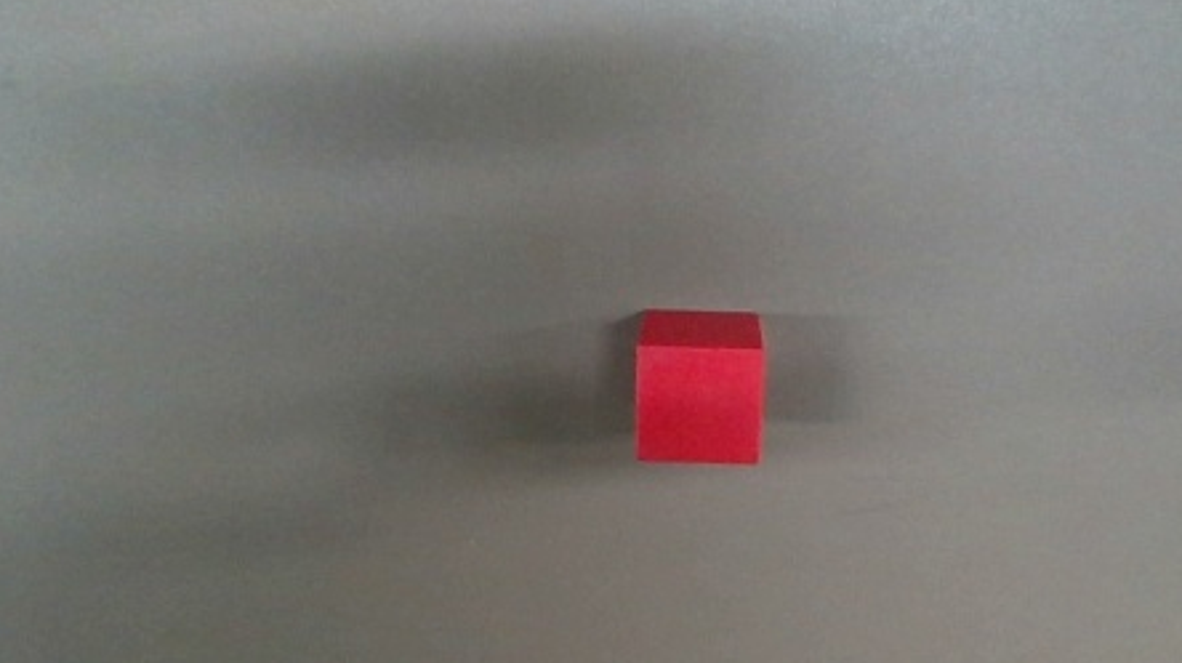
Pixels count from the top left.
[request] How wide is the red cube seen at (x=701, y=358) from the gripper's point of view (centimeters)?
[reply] ~3.5cm.
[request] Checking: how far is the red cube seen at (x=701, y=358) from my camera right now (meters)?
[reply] ~0.285m.
